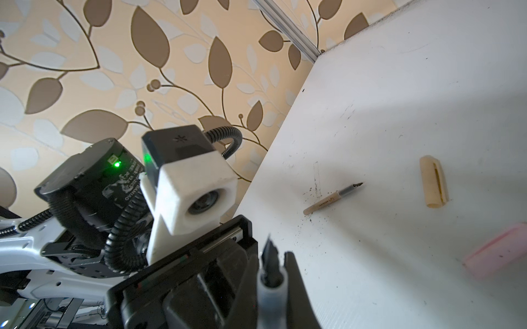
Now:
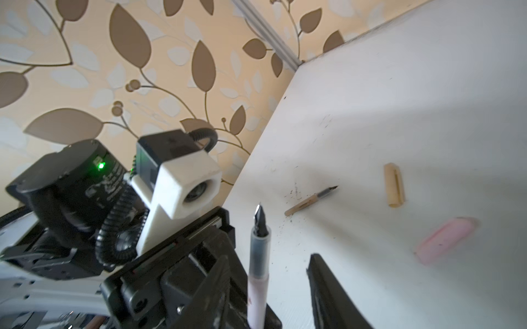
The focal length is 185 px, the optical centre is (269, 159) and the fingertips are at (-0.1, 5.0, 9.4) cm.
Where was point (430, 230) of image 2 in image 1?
[484, 237]
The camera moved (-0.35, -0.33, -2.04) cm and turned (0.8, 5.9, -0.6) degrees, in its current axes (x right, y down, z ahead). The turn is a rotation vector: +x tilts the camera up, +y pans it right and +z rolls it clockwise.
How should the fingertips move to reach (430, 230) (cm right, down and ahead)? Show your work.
In image 1: (484, 237)
Lens distortion: small
With the camera's turn undone = (484, 237) rotated by (-0.8, -5.9, 0.6) degrees = (444, 234)
Parallax in x = 444 - 430 = 14 px
Pixels from centre = 444 - 269 = 175 px
Depth = (focal length * move right - pixels from centre * move ahead) / parallax = (185 * (-0.35) - 175 * (-2.04)) / 14 = (-64.75 - (-357)) / 14 = 292.25 / 14 = 20.9 cm
Right of the camera ≈ 18.1 cm
Down from the camera ≈ 7.5 cm
Offset = (right, down, depth) - fingertips = (18.1, 7.5, 20.9) - (-0.1, 5.0, 9.4) = (18.2, 2.5, 11.5) cm
If I closed now, would that point be between the fingertips? no
